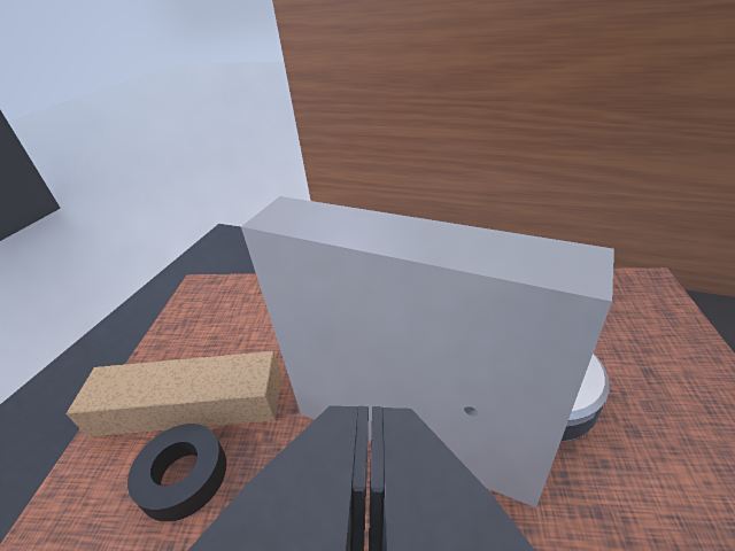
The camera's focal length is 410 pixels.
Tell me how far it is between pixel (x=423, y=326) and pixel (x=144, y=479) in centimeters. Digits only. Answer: 22.6
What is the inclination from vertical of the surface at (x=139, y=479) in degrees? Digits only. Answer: 90
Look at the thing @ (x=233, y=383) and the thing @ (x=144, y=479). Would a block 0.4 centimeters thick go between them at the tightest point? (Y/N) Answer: Y
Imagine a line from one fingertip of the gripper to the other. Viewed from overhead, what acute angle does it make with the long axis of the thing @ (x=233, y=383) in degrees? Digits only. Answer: 4
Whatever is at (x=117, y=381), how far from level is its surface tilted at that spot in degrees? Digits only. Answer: 0
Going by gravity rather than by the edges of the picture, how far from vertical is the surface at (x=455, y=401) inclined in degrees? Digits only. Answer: 0
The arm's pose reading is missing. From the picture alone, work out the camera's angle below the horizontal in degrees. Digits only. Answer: 38
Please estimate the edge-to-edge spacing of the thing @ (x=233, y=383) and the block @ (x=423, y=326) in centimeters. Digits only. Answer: 2.0
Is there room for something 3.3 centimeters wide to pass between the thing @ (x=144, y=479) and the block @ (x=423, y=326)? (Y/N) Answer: Y
